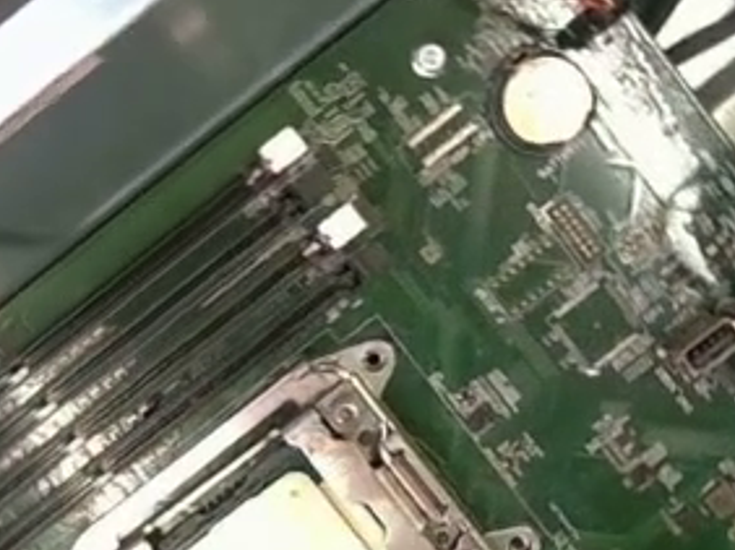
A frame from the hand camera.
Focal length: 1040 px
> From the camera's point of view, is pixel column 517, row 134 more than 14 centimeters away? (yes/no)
yes
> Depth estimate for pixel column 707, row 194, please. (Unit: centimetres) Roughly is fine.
about 25 centimeters
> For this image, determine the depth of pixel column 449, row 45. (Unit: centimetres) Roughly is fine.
about 24 centimeters
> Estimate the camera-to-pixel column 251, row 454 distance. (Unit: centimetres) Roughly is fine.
about 24 centimeters
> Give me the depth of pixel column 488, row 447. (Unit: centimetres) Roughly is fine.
about 25 centimeters
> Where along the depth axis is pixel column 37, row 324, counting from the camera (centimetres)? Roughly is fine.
about 24 centimeters
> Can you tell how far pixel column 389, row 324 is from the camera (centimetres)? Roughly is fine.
about 24 centimeters
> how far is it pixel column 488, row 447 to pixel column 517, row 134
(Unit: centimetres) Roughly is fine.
about 7 centimeters
